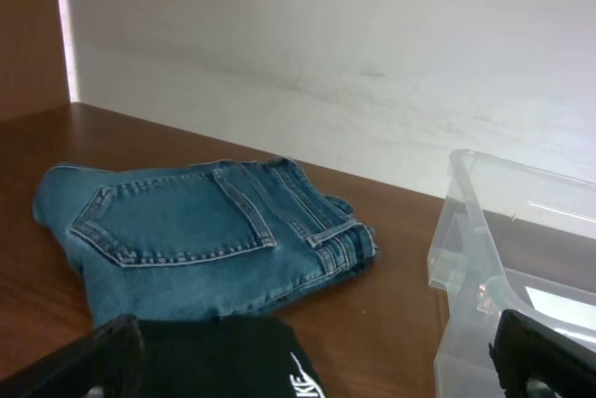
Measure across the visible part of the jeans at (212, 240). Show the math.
Real size ~ 28.0 cm
Edge pixels: (60, 244), (372, 236)
Size in the image = sqrt((372 - 60)**2 + (244 - 236)**2) = 312 px
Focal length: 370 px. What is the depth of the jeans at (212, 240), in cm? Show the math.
Distance = focal length * real size / size in the image = 370 * 28.0 / 312 = 33.2 cm
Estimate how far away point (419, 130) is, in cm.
58.2
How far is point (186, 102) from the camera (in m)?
0.64
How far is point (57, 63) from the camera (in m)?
0.62
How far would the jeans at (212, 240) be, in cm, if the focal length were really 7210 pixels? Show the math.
Distance = focal length * real size / size in the image = 7210 * 28.0 / 312 = 647.1 cm
